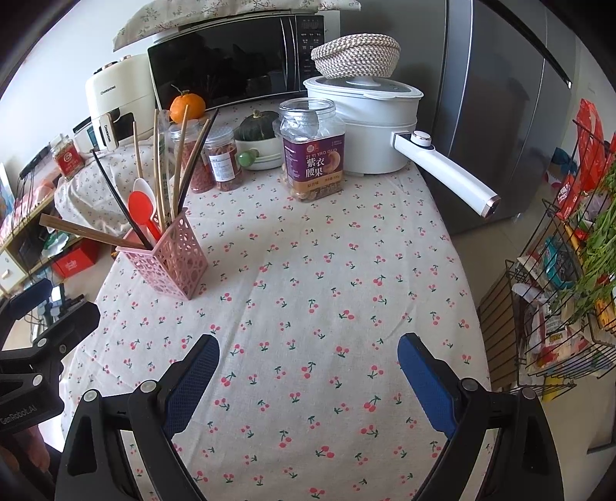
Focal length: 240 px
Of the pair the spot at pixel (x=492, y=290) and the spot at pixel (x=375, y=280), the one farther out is the spot at pixel (x=492, y=290).
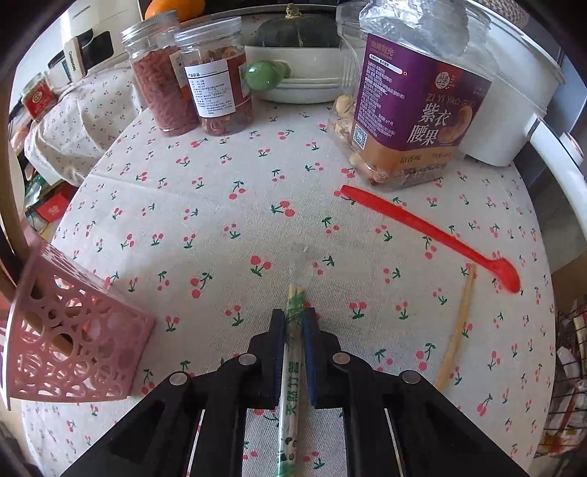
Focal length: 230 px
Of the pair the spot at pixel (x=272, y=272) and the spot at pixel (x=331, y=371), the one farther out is the spot at pixel (x=272, y=272).
